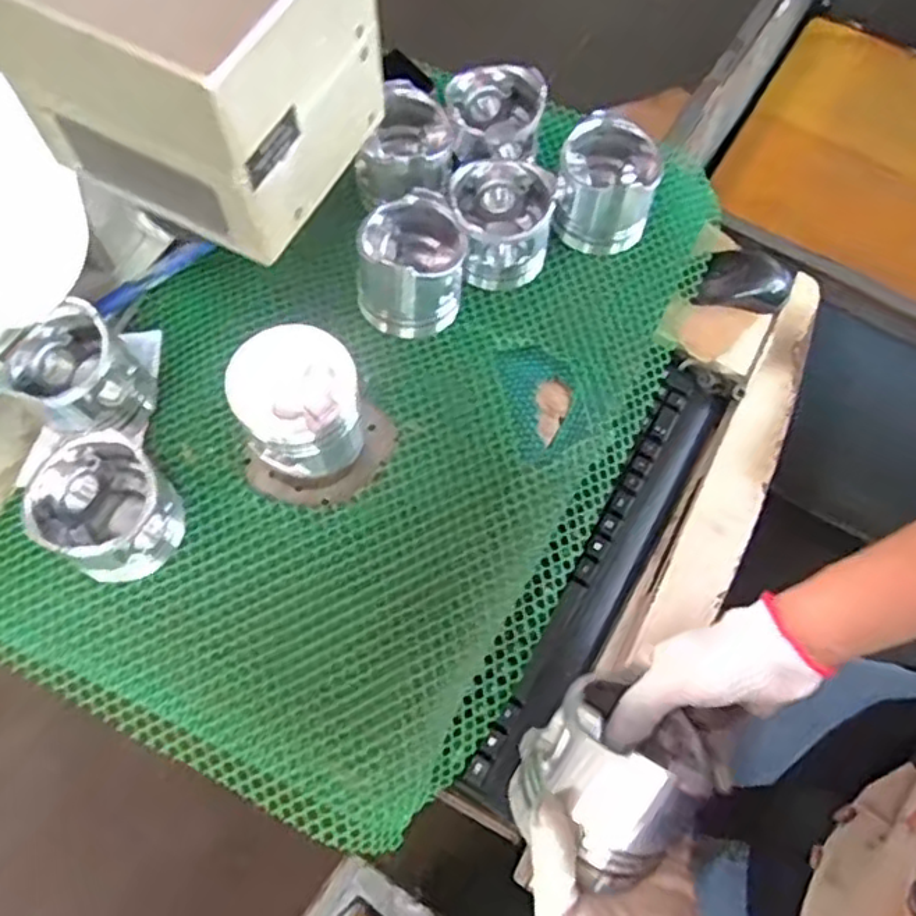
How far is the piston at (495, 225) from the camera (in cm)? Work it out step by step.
Edge pixels: (501, 159), (501, 291)
Physical size ≈ 11.9 cm
Size in the image = 291 − 159 = 132 px
Focal length ≈ 800 px
Distance from the camera = focal length × physical size ÷ size in the image = 800 × 11.9 ÷ 132 = 72.1 cm
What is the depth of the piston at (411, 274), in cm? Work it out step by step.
Edge pixels: (413, 192), (413, 340)
Physical size ≈ 12.8 cm
Size in the image = 340 − 192 = 148 px
Distance from the camera = focal length × physical size ÷ size in the image = 800 × 12.8 ÷ 148 = 69.2 cm
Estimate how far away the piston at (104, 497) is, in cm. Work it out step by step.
Edge pixels: (41, 462), (175, 552)
Physical size ≈ 12.1 cm
Size in the image = √((175 − 41)² + (552 − 462)²) = 161 px
Distance from the camera = focal length × physical size ÷ size in the image = 800 × 12.1 ÷ 161 = 60.1 cm
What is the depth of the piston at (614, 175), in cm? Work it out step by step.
Edge pixels: (608, 112), (608, 256)
Physical size ≈ 13.3 cm
Size in the image = 256 − 112 = 144 px
Distance from the camera = focal length × physical size ÷ size in the image = 800 × 13.3 ÷ 144 = 73.9 cm
